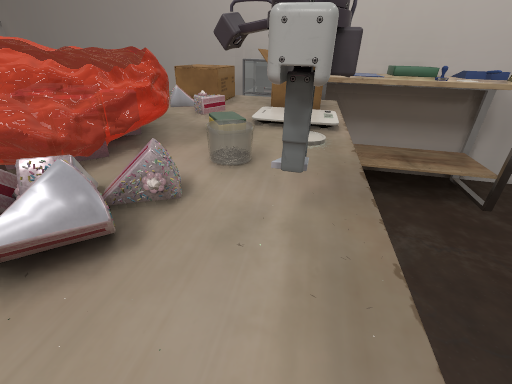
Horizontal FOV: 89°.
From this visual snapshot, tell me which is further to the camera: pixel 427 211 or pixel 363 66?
pixel 363 66

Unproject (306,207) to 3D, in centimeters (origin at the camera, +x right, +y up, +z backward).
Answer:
(6.0, -1.8, -30.9)

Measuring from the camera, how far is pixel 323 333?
169 mm

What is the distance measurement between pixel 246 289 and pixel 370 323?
89 mm

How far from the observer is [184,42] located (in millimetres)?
2215

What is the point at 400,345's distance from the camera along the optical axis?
163 millimetres

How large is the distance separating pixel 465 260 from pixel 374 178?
995 mm

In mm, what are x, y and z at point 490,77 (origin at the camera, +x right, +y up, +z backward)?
(1511, 738, -1673)

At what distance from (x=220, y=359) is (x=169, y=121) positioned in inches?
24.62

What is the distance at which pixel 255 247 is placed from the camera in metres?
0.243

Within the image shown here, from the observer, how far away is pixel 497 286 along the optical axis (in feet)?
3.890

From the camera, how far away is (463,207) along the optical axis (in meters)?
1.813

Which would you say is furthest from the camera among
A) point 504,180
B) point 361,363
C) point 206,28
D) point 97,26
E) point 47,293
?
point 97,26

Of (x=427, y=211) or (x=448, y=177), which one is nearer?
(x=427, y=211)

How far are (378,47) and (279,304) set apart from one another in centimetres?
229.0

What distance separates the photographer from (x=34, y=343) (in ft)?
0.521

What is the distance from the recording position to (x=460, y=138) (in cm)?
210.3

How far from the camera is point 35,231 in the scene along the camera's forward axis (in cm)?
19.5

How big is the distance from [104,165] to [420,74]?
2053mm

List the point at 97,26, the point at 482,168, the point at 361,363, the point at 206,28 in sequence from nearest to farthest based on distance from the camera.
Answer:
the point at 361,363 → the point at 482,168 → the point at 206,28 → the point at 97,26

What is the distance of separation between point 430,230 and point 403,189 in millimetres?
551

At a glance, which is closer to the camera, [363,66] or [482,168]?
[482,168]

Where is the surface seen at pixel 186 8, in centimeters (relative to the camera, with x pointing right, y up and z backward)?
(-56.1, 148.0, -209.5)
